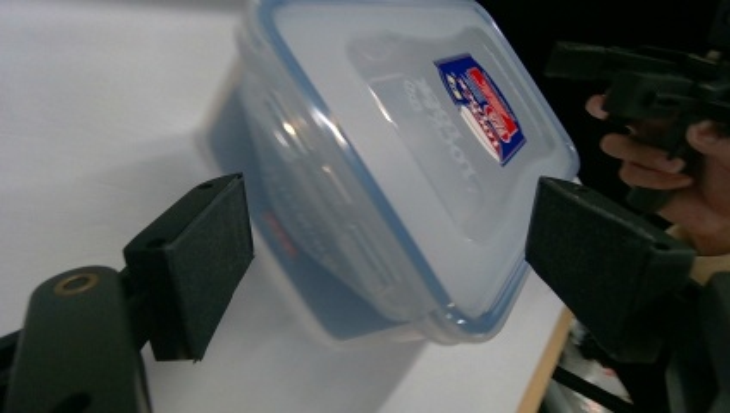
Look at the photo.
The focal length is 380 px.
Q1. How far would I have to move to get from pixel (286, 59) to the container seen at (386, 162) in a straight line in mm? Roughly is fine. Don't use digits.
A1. Thirty-nine millimetres

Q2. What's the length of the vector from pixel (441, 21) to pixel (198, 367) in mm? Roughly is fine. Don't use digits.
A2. One hundred seventy-eight millimetres

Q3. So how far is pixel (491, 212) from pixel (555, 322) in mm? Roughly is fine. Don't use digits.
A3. One hundred ninety-two millimetres

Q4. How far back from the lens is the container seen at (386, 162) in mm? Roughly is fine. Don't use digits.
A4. One hundred eight millimetres

